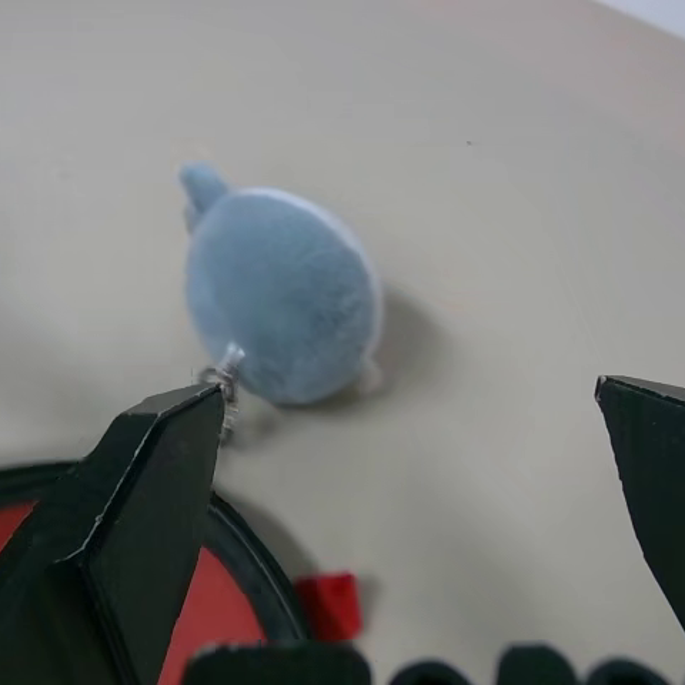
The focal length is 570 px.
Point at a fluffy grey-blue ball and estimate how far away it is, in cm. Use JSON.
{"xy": [284, 286], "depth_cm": 19.7}
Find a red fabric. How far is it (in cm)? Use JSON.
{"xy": [328, 598], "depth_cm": 18.0}
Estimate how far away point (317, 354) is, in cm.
20.3
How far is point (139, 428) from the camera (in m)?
0.07
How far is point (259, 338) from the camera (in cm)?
20.0
